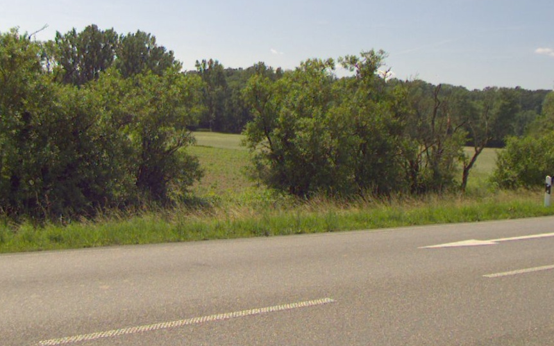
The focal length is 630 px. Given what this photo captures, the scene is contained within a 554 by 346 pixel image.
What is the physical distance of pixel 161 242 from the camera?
9.44m

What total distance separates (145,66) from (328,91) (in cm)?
773

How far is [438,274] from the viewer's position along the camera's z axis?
8175 mm

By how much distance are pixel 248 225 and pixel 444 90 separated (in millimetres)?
19011

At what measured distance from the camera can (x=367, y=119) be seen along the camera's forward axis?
2512 cm

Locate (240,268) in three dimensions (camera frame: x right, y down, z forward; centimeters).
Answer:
(-47, 111, 776)

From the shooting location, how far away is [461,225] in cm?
1365

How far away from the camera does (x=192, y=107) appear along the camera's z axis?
71.6 feet

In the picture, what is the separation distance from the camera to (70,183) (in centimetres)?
1579

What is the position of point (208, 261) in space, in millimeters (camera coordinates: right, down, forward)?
(-906, 1105, 8222)

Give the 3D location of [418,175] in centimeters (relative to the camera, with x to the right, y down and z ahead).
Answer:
(578, 8, 2807)

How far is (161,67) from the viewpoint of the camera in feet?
67.6

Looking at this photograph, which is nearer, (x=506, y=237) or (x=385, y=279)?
(x=385, y=279)

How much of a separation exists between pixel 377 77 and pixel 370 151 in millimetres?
5706

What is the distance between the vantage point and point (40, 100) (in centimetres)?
1496

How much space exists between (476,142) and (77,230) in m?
24.8

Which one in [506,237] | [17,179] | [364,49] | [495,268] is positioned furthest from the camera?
[364,49]

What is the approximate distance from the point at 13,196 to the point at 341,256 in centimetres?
927

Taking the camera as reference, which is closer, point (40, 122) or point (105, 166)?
point (40, 122)

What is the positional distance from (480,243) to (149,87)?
11.4 metres

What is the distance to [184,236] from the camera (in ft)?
34.2

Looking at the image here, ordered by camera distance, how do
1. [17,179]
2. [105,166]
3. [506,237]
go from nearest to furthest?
1. [506,237]
2. [17,179]
3. [105,166]

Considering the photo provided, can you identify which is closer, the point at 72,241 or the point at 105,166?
the point at 72,241
